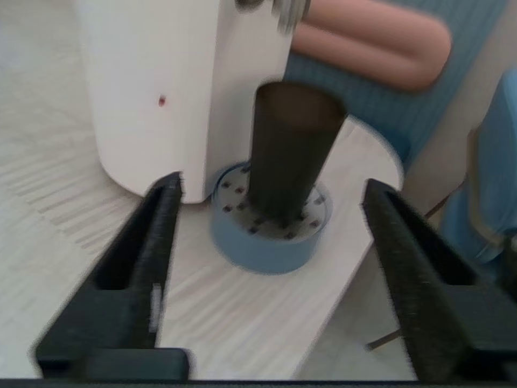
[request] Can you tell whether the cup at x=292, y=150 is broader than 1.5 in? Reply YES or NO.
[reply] YES
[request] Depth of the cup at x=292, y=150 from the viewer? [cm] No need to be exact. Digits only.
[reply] 28
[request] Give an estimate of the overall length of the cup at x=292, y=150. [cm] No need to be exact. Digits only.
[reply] 12
